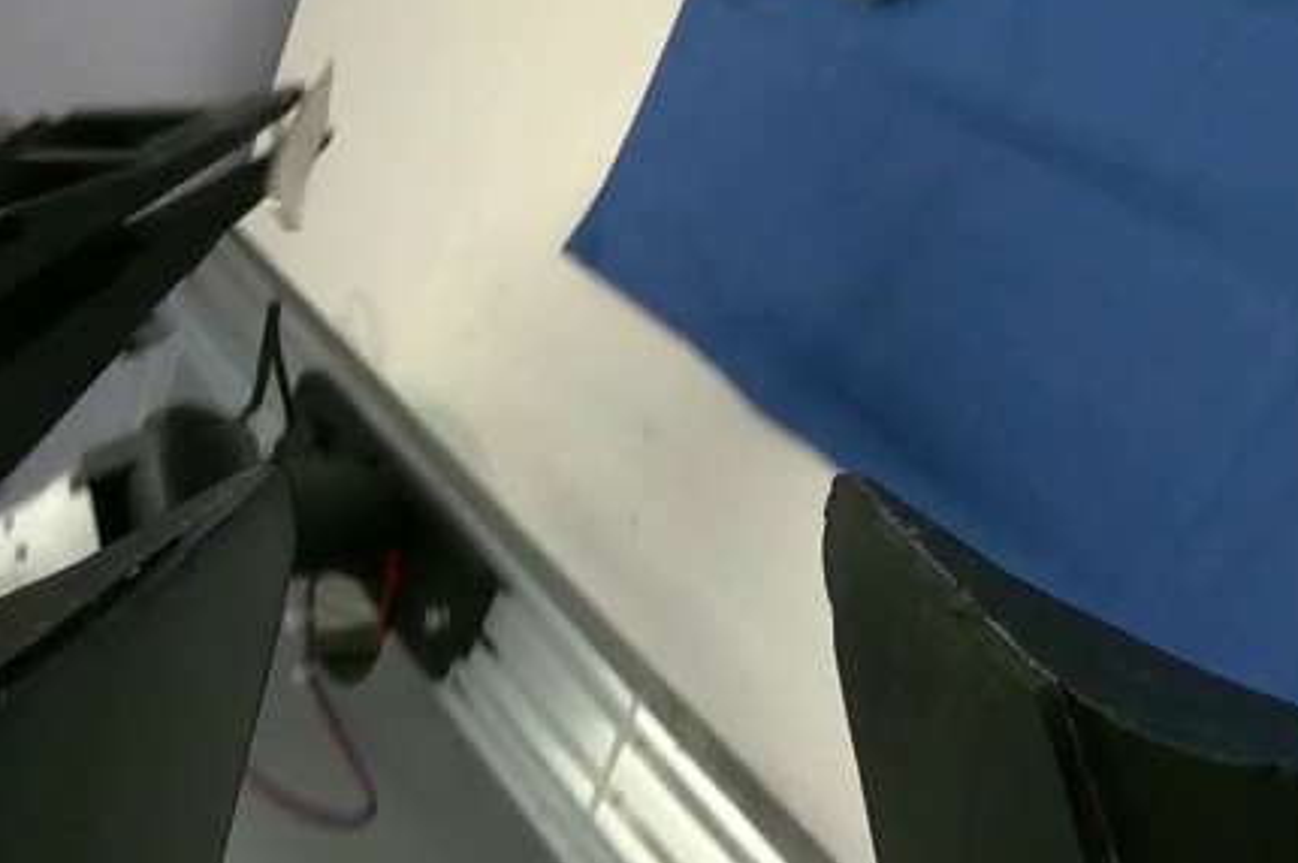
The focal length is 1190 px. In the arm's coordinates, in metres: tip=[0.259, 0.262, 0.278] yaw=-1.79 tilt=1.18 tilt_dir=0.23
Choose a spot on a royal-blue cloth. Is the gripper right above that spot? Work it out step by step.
Royal-blue cloth: pixel (1124, 236)
Spot straight below the gripper: (1271, 485)
Offset right in the image ≈ -0.036 m
Offset up in the image ≈ 0.076 m
Image right, in the arm's axes = (cos(yaw), sin(yaw)) = (cos(-1.79), sin(-1.79)) = (-0.217, -0.976)
Image up, in the arm's axes = (-sin(yaw), cos(yaw)) = (0.976, -0.217)
Move = offset right × image right + offset up × image up = -0.036 × (-0.217, -0.976) + 0.076 × (0.976, -0.217) = (0.082, 0.019) m
Goal = tip + move = (0.259, 0.262) + (0.082, 0.019) = (0.341, 0.281) m
Length of the move = √(0.082² + 0.019²) = 0.084 m
Lined up (within 0.02 m)? 0.084 ≥ 0.02, so no
